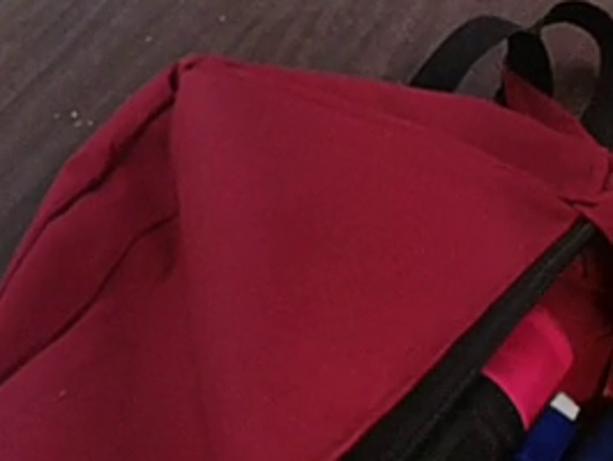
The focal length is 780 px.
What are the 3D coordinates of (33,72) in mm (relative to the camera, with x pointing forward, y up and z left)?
(459, 99, 171)

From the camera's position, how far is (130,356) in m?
0.23

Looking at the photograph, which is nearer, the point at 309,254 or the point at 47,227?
the point at 309,254

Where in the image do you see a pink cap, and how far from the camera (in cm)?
(528,360), 22.2 cm

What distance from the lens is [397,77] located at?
42.7cm

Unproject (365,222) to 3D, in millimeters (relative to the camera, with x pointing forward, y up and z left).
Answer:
(198, 2, -15)

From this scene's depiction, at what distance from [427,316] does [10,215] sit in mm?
303

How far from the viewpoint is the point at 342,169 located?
0.22 m

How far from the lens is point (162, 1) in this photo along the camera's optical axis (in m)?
0.48

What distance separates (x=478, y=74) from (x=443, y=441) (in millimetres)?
248

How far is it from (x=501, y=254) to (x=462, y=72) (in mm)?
207

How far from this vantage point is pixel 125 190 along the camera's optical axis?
299 millimetres

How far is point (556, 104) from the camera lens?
14.52 inches

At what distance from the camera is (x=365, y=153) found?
0.23 meters

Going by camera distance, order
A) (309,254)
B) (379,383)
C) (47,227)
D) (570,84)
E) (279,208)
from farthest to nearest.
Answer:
(570,84), (47,227), (279,208), (309,254), (379,383)

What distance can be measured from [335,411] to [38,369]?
0.464ft

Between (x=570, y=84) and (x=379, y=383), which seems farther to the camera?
(x=570, y=84)

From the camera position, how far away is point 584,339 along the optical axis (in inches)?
9.01
